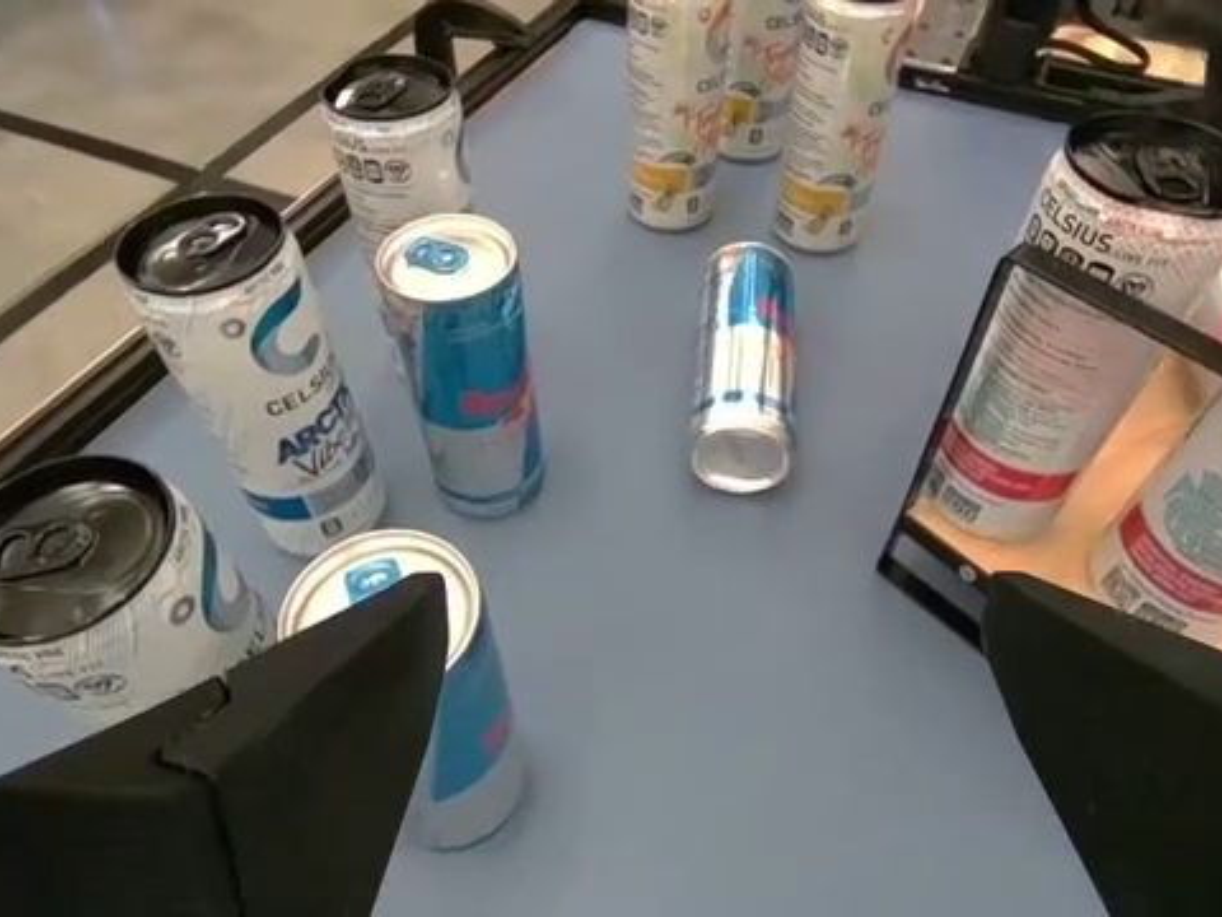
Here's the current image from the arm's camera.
> Is the breadth of the blue can @ column 449, row 258 smaller than 8 cm?
yes
> From the newest can @ column 92, row 594, how far is the blue can @ column 449, row 258, in cm?
~16.5 cm
> Camera distance of the newest can @ column 92, row 594, in cm?
~18.5 cm
